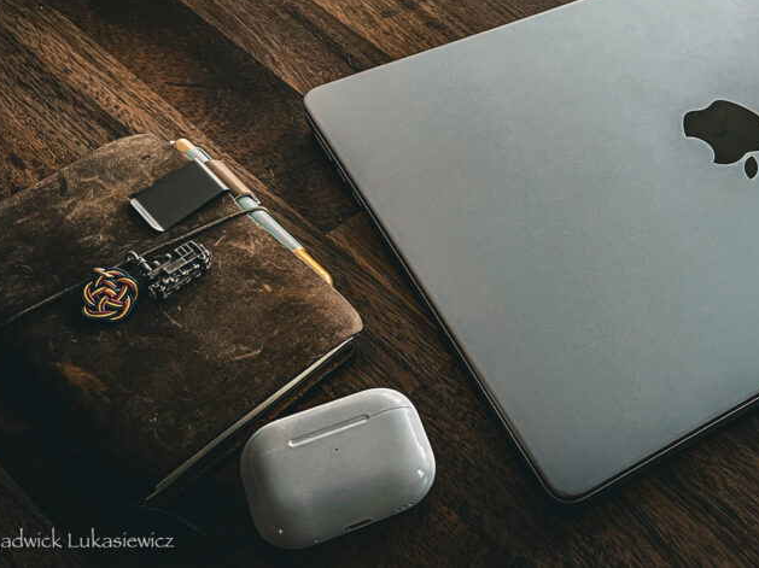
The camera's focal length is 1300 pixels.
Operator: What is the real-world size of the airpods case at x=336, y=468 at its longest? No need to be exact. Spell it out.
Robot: six centimetres
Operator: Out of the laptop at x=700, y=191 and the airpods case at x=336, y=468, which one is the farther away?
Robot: the laptop
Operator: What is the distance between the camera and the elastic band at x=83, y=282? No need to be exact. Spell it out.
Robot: forty-five centimetres
